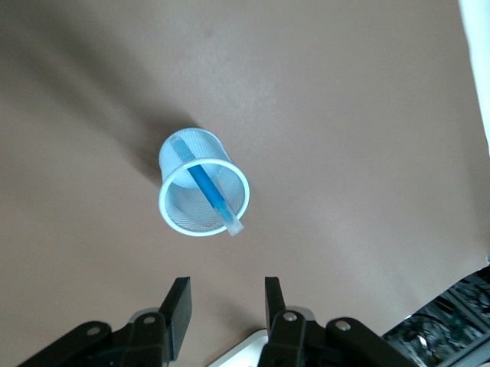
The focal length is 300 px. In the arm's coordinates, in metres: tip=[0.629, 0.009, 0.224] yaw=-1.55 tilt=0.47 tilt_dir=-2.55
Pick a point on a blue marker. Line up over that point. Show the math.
Blue marker: pixel (205, 183)
Where the gripper would land: (190, 165)
Offset right in the image ≈ 0.012 m
Offset up in the image ≈ -0.015 m
Image right, in the arm's axes = (cos(yaw), sin(yaw)) = (cos(-1.55), sin(-1.55)) = (0.021, -1.000)
Image up, in the arm's axes = (-sin(yaw), cos(yaw)) = (1.000, 0.021)
Move = offset right × image right + offset up × image up = 0.012 × (0.021, -1.000) + (-0.015) × (1.000, 0.021) = (-0.015, -0.012) m
Goal = tip + move = (0.629, 0.009) + (-0.015, -0.012) = (0.614, -0.003) m
Length of the move = √((-0.015)² + (-0.012)²) = 0.019 m
Lined up before the move (within 0.02 m)? 0.019 < 0.02, so yes
